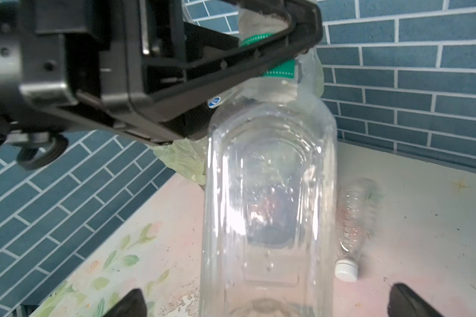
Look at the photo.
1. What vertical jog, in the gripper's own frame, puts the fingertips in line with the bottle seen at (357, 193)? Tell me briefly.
It's 194 millimeters down.
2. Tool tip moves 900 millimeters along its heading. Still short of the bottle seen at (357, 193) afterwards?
no
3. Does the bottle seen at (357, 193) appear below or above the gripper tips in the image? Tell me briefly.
In the image, the bottle seen at (357, 193) is above the gripper tips.
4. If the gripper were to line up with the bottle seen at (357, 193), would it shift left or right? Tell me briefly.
Looks like right.
